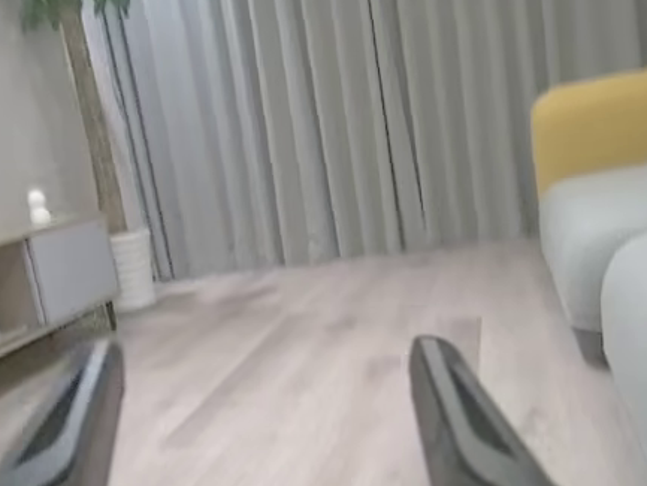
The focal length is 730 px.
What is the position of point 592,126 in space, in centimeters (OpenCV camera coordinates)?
(94.5, -40.6, 269.4)

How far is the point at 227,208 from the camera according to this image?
3.877m

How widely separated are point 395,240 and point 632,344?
2580mm

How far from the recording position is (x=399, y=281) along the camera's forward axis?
3036 mm

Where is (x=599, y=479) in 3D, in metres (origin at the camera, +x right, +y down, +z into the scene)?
(0.471, 0.404, 1.250)

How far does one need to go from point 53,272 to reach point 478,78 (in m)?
2.139

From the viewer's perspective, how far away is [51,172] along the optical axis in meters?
3.211

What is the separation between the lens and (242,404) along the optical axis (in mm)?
1855

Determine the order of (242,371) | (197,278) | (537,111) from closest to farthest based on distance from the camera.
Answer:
(242,371) < (537,111) < (197,278)

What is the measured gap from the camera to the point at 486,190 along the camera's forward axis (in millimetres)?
3601

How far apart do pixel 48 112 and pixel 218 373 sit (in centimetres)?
174.6

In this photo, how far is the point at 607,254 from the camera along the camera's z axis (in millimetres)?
1680

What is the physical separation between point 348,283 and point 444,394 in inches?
119.63

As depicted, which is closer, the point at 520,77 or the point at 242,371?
the point at 242,371

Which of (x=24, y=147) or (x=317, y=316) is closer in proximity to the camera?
(x=317, y=316)

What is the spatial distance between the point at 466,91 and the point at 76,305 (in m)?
2.052

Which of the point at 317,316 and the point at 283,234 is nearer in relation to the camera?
the point at 317,316

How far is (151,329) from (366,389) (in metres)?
1.271

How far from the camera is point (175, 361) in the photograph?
235.2 centimetres

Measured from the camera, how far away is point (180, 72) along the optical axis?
12.569 feet

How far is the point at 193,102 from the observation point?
384.1cm

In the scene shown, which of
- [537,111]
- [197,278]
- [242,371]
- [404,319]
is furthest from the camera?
[197,278]

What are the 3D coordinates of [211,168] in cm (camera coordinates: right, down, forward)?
(-59.1, -39.1, 386.6)
